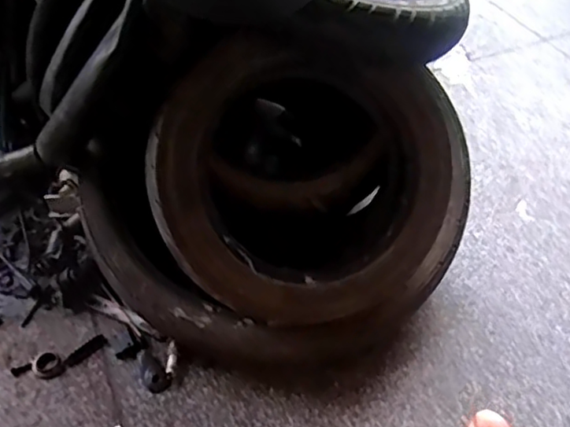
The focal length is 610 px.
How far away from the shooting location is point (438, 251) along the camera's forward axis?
2.612ft

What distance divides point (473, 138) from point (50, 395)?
830mm

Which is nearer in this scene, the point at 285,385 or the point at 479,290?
the point at 285,385

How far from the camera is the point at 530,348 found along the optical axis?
0.819 metres

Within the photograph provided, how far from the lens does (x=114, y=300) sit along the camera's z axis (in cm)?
86.3

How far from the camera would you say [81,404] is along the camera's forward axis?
760 mm

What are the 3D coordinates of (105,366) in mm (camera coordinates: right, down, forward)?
(-236, 202, 803)

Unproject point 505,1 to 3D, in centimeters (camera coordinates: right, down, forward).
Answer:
(55.0, -52.9, 149.8)

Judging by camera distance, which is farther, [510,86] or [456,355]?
[510,86]

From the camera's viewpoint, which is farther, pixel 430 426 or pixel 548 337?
pixel 548 337

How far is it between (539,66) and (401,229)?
77.3 cm

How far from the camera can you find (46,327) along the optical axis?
0.844 m

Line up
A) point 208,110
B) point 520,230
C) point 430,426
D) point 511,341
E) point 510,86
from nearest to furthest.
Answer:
point 208,110
point 430,426
point 511,341
point 520,230
point 510,86

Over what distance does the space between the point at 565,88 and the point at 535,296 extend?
56.0cm

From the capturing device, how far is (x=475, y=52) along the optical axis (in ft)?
4.400

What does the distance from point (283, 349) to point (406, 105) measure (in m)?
0.338

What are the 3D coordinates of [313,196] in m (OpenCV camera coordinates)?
(0.038, -0.022, 0.807)

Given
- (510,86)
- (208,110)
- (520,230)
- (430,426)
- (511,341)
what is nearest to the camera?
(208,110)

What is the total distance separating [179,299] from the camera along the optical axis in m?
0.765

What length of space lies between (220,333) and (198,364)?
0.066 meters

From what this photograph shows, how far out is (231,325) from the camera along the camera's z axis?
76.5cm

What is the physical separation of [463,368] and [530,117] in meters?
0.592

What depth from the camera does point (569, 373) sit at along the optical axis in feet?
2.603
